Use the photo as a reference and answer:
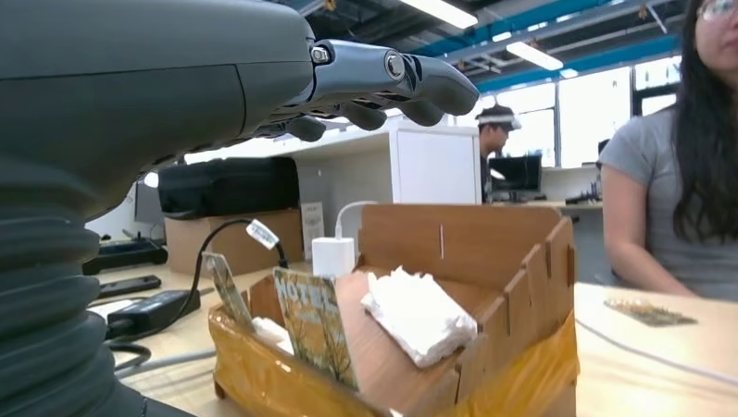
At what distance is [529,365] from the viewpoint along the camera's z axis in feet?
0.66

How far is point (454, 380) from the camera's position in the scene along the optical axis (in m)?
0.16

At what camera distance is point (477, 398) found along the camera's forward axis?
6.84 inches

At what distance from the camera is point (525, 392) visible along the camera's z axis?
0.20 meters

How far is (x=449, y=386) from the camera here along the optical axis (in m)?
0.16
